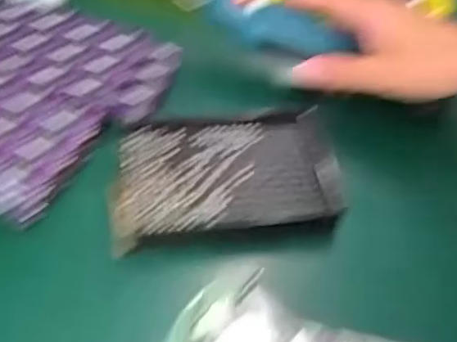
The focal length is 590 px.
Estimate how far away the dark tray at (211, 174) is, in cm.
39.0
